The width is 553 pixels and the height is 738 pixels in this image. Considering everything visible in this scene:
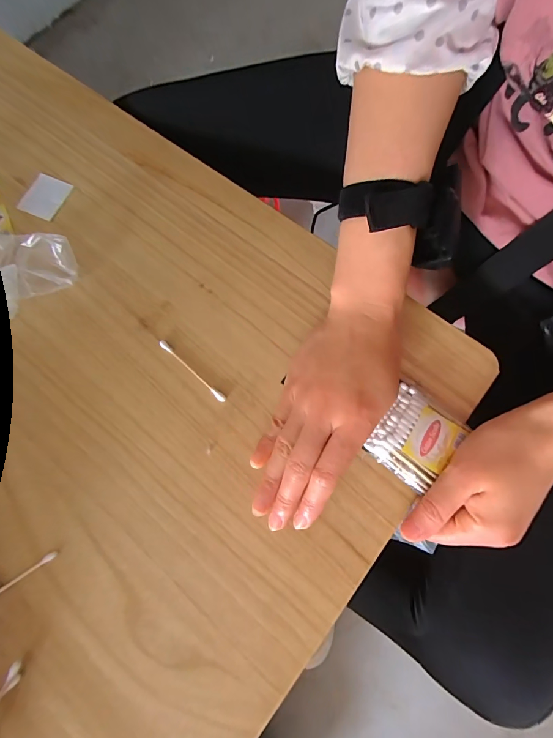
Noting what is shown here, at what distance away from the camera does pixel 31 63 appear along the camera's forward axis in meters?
0.36

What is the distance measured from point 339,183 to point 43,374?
13.57 inches

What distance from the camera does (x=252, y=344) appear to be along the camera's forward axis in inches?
11.13

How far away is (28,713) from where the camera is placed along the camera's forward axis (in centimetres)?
22.0

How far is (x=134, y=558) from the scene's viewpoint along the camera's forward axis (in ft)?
0.80

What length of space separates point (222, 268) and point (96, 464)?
0.19 m

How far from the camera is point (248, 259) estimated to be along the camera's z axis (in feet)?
1.00

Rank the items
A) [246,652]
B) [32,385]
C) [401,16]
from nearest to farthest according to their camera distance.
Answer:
1. [401,16]
2. [246,652]
3. [32,385]

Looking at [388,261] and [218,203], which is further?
[218,203]

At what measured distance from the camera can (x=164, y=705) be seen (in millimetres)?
221

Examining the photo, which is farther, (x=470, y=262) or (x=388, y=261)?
(x=470, y=262)

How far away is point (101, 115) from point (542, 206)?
0.41 metres

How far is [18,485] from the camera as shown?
0.26m

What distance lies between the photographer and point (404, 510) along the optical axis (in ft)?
0.81

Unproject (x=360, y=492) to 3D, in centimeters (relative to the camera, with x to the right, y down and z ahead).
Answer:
(6.2, 9.1, 25.3)

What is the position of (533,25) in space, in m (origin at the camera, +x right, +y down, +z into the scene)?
(0.140, -0.187, 0.188)

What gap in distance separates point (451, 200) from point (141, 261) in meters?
0.25

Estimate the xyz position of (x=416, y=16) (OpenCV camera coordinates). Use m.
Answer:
(0.075, -0.187, 0.184)

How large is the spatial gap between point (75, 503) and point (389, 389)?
0.783 feet

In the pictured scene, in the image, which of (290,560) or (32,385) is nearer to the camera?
(290,560)

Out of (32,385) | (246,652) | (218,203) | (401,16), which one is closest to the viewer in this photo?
(401,16)

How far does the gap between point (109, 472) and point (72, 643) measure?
110mm

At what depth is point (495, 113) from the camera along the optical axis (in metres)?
0.27
